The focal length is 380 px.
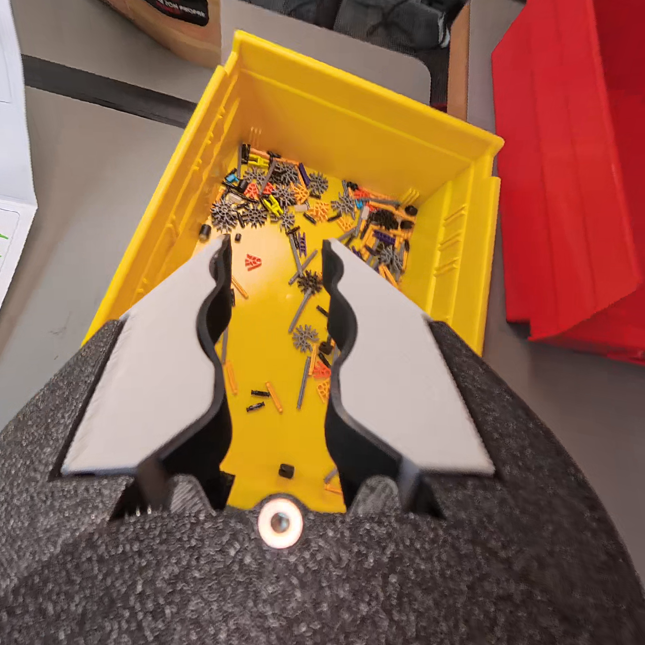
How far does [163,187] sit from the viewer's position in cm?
20.5

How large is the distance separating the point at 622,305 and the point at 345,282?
34.2 centimetres

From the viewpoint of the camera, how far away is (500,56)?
34.2cm

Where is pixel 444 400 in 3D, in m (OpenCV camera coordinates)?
(0.023, 0.014, 0.080)

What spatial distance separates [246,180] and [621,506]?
37.3cm

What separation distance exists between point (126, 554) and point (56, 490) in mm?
19

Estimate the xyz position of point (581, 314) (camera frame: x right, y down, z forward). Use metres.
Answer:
(0.144, -0.008, 0.233)

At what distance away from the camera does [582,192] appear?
24.1 centimetres

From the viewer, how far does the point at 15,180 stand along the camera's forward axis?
0.794 feet

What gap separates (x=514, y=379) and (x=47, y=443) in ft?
0.977

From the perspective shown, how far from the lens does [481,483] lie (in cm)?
6.8

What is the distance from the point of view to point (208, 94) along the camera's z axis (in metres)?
0.224

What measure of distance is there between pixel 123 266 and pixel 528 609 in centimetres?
20.3

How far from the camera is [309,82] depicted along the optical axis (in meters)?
0.263

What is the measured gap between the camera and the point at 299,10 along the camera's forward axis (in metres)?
1.254

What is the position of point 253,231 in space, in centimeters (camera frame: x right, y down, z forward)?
(-6.3, -8.3, 31.9)

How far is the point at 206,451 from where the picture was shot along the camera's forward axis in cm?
7.2

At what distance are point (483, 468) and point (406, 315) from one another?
4.1cm
